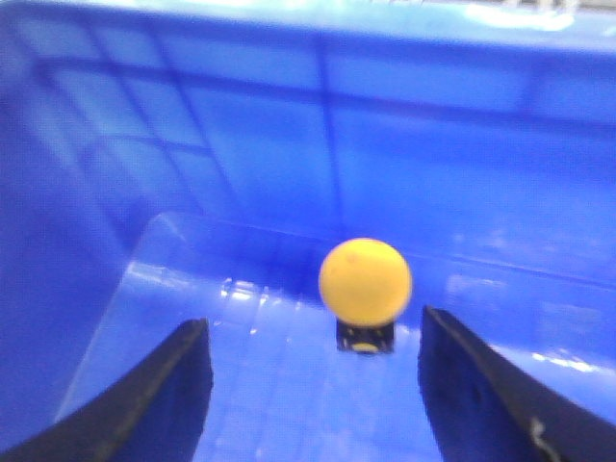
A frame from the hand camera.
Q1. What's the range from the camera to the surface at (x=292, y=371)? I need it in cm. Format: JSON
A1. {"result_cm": 26.0}

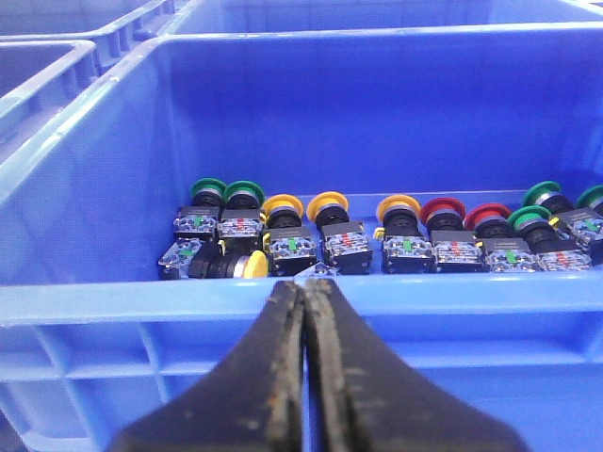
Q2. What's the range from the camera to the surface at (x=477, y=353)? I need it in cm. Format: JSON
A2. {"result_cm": 14.9}

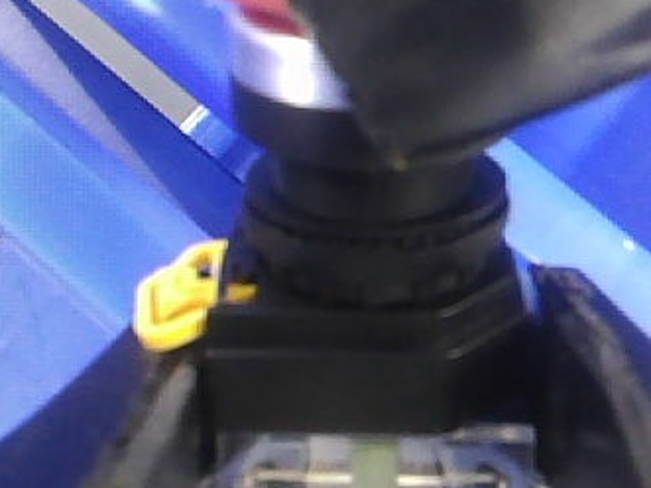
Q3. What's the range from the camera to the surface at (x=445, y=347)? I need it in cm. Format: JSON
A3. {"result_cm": 10.0}

